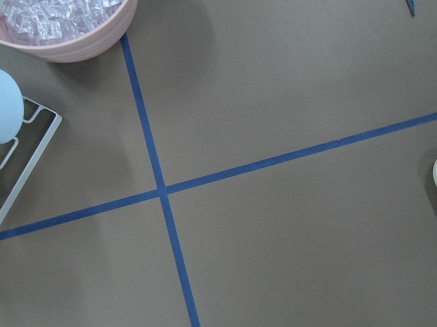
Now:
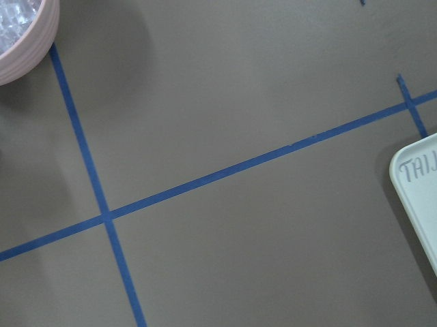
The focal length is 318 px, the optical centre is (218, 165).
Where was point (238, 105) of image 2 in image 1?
[291, 99]
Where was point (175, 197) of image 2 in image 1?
[227, 179]
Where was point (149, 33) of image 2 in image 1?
[212, 26]
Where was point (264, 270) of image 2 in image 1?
[307, 255]
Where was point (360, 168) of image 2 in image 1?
[404, 167]
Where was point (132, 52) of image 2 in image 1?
[196, 43]
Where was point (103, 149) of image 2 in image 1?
[163, 129]
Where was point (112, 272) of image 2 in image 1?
[163, 243]
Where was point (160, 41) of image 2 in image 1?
[222, 35]
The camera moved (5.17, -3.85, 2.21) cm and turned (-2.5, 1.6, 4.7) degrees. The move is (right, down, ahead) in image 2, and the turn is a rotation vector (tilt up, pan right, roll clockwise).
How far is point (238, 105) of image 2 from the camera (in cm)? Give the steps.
In image 1: (291, 99)
Lens distortion: small
Corrected for the turn = (291, 99) rotated by (2.5, -1.6, -4.7) degrees = (276, 79)
Disparity in x = 276 − 238 = 38 px
Pixels from centre = 276 − 218 = 58 px
Depth = (focal length × move right − pixels from centre × move ahead) ÷ disparity = (318 × 5.17 − 58 × 2.21) ÷ 38 = (1644.06 − 128.18) ÷ 38 = 1515.88 ÷ 38 = 39.9 cm
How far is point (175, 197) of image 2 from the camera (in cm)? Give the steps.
In image 1: (227, 179)
Lens distortion: small
Corrected for the turn = (227, 179) rotated by (2.5, -1.6, -4.7) degrees = (219, 165)
Disparity in x = 219 − 175 = 44 px
Pixels from centre = 219 − 218 = 1 px
Depth = (focal length × move right − pixels from centre × move ahead) ÷ disparity = (318 × 5.17 − 1 × 2.21) ÷ 44 = (1644.06 − 2.21) ÷ 44 = 1641.85 ÷ 44 = 37.3 cm
